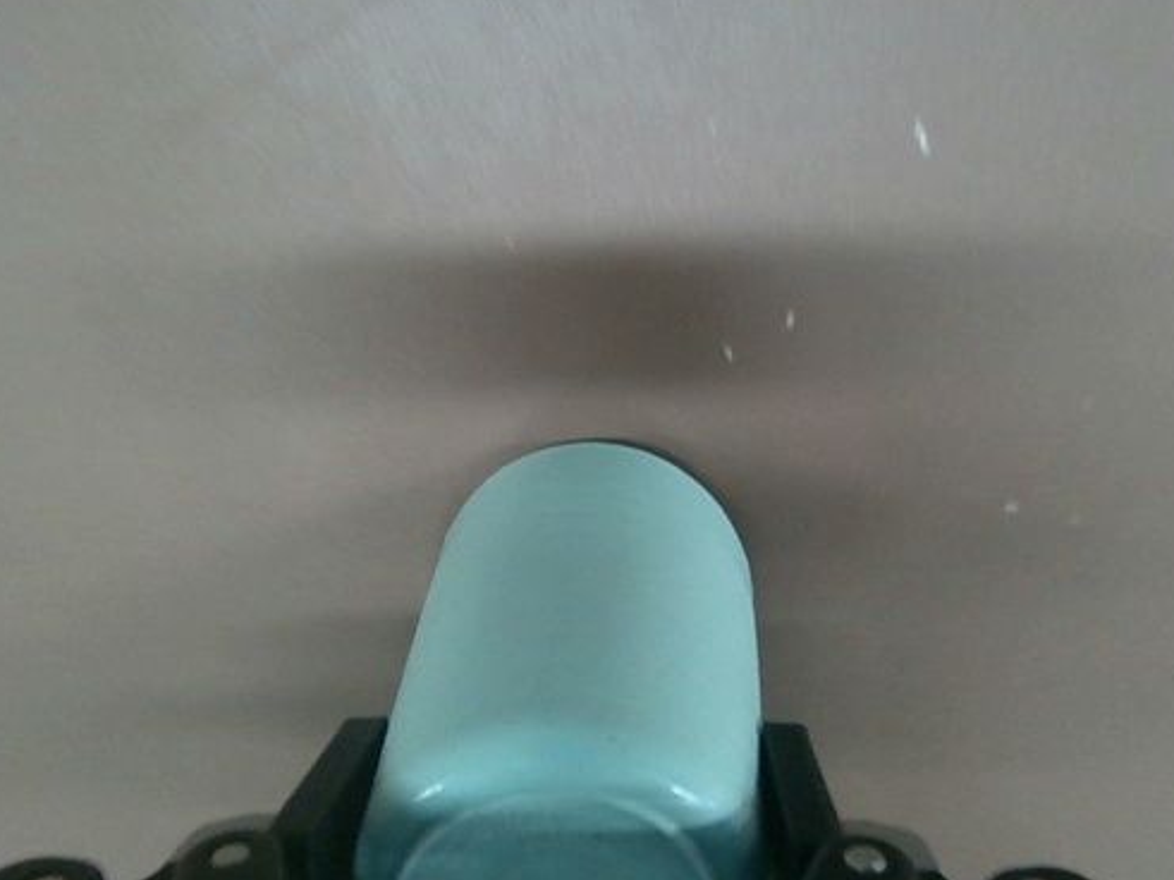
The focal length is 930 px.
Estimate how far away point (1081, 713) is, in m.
0.21
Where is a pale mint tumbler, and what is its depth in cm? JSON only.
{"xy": [558, 840], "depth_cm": 11.9}
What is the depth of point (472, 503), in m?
0.19
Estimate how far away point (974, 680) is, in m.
0.21
